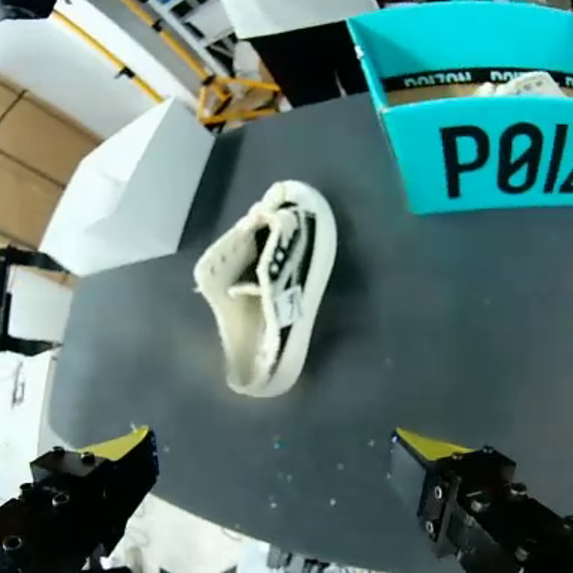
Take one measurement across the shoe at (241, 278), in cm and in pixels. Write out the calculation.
Actual span ≈ 14.2 cm
Opposite edges: (195, 265), (320, 302)
Span in the image = √((320 - 195)² + (302 - 265)²) = 130 px
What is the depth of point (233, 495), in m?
0.33
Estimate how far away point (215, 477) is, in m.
0.35
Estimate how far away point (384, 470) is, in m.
0.27
